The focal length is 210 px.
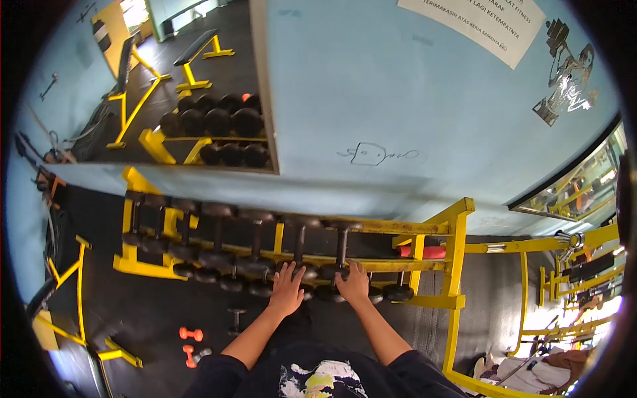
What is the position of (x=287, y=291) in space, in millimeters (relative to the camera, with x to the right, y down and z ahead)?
(-93, 255, 534)

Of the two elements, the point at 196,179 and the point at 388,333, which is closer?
the point at 388,333

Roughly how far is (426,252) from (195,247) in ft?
5.102

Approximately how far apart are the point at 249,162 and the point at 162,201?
25.97 inches

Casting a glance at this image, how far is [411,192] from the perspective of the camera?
0.892 metres

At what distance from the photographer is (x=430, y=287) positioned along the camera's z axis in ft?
4.416

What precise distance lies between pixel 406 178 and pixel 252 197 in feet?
2.751

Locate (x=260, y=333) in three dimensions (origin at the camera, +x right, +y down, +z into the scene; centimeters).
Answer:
(-14.0, 31.3, 39.6)

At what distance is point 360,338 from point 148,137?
4.286 feet

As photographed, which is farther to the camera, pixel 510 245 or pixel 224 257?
pixel 510 245

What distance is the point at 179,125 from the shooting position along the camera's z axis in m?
0.768

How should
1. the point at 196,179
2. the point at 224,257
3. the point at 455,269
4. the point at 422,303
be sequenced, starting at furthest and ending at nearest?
the point at 196,179 → the point at 422,303 → the point at 455,269 → the point at 224,257

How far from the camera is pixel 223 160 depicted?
47.34 inches

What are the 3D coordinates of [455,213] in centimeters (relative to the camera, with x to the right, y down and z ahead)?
(60.6, 5.6, 77.1)

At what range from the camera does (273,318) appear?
0.457m

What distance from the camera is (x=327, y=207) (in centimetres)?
111.6

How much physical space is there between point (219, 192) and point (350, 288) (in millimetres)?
960

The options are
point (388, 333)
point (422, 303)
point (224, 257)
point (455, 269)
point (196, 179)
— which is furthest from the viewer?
point (196, 179)

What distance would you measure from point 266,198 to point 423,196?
85.1 cm

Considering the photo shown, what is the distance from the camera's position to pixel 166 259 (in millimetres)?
990

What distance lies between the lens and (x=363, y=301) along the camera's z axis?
0.494 m

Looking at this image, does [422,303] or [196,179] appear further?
[196,179]

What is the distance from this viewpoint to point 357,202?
1.068m
